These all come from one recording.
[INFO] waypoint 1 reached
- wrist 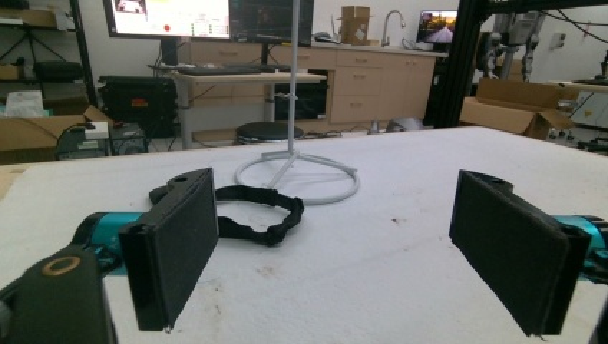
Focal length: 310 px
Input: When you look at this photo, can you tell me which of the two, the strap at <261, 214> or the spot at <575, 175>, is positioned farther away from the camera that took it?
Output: the spot at <575, 175>
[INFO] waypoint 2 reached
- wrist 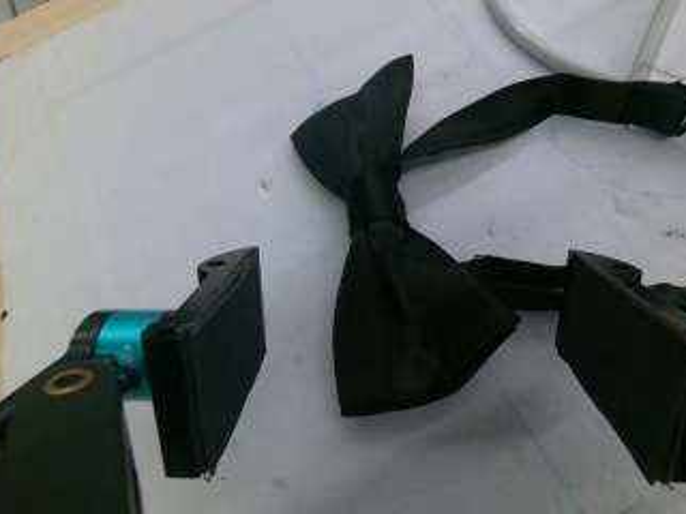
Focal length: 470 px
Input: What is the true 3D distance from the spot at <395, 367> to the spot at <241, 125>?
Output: 109 mm
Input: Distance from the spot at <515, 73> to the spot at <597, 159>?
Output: 41 mm
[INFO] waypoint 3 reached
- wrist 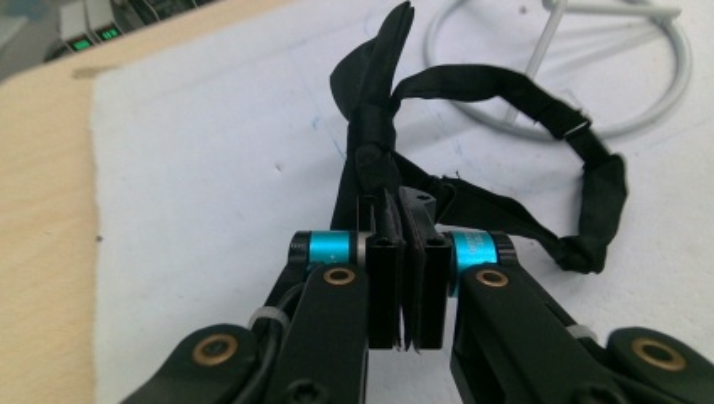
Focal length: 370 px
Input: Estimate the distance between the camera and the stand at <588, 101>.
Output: 188 mm
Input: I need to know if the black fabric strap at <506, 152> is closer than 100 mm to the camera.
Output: no
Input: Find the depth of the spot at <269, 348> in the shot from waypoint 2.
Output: 134 mm
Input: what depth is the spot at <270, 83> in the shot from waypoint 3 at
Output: 224 mm
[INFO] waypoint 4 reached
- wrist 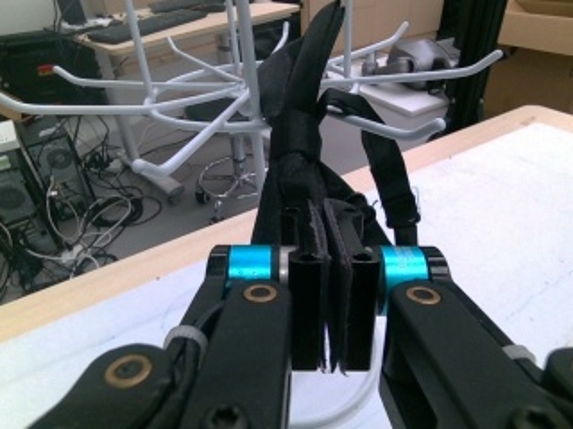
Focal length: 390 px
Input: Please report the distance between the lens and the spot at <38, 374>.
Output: 293 mm
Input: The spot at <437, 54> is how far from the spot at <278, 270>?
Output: 2548 mm
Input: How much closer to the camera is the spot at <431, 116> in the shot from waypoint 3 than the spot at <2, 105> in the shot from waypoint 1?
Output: 1700 mm
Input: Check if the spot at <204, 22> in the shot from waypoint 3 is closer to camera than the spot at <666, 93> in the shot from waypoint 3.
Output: no
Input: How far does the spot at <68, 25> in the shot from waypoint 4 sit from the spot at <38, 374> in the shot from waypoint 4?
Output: 1474 mm
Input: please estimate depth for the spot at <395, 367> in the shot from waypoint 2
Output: 109 mm
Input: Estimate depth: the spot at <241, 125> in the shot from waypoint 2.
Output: 172 mm
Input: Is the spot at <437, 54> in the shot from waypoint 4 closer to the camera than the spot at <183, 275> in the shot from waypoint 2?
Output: no
